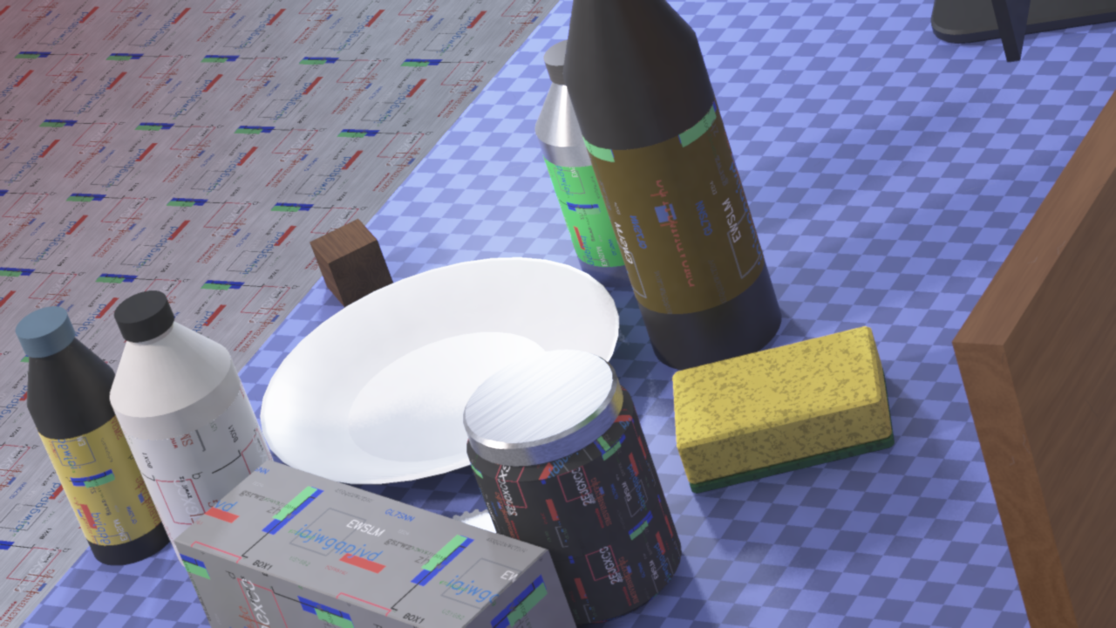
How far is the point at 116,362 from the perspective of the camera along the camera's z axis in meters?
3.902

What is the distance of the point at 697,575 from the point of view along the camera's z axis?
1.846 m

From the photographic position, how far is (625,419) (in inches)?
70.78

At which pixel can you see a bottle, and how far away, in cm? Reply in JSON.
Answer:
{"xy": [181, 412], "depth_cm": 191.3}

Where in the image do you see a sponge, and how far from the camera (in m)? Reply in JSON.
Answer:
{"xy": [781, 410], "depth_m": 1.888}

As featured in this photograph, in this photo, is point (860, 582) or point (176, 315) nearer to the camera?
point (860, 582)

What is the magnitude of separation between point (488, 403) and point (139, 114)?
8.621ft

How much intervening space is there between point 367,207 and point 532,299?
1.952 meters

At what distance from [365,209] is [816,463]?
2.168m

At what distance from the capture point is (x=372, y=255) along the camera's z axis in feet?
7.090

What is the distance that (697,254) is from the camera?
1958 mm

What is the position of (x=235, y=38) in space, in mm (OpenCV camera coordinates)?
(-405, -346, 4476)

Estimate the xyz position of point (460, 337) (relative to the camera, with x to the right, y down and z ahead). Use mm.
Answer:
(-57, 14, 2095)

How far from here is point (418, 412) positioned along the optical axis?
2.041 metres

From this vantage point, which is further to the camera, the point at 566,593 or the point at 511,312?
the point at 511,312

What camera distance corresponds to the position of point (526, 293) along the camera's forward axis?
2.094 m

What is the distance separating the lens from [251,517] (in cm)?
187.7

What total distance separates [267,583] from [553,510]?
0.526 ft

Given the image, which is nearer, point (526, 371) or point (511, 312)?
point (526, 371)
